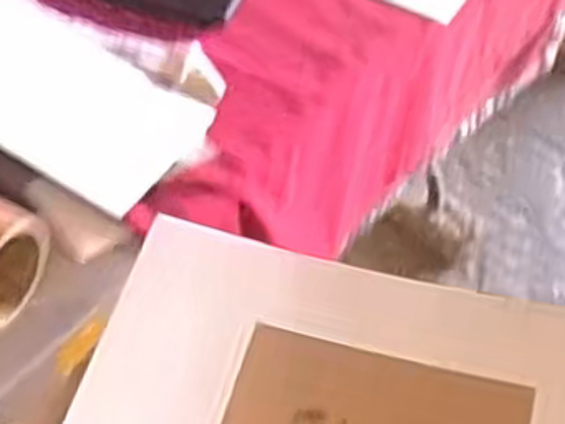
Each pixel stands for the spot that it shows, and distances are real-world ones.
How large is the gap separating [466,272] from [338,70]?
1061mm

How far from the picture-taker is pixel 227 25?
1.017 metres

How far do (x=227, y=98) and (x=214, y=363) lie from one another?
40.8 centimetres

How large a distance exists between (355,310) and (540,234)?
1.538 meters

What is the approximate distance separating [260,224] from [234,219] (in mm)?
26

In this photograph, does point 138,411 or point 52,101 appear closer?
point 138,411

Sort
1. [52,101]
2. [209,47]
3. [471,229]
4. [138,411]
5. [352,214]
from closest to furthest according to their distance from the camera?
[138,411]
[52,101]
[209,47]
[352,214]
[471,229]

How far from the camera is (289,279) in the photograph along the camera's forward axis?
62.5 cm

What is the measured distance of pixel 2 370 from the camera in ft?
2.445

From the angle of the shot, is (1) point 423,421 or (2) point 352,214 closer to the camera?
(1) point 423,421

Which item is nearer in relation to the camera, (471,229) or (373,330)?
(373,330)

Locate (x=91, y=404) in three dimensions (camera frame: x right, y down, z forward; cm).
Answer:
(-10.0, 10.1, 56.2)

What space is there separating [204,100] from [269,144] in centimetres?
7.0

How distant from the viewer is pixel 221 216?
0.887m

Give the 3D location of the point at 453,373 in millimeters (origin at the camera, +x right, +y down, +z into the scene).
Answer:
(91, 86, 590)

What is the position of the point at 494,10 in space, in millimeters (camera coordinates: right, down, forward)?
(241, -230, 1272)

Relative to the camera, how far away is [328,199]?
1.088 m

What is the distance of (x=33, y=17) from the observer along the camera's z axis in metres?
0.978

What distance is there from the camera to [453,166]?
2156mm

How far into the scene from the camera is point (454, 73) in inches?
49.85

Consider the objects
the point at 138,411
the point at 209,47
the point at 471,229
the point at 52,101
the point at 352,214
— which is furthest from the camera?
the point at 471,229

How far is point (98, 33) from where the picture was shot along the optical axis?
0.983 m

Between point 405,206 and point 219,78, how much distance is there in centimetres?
99.3
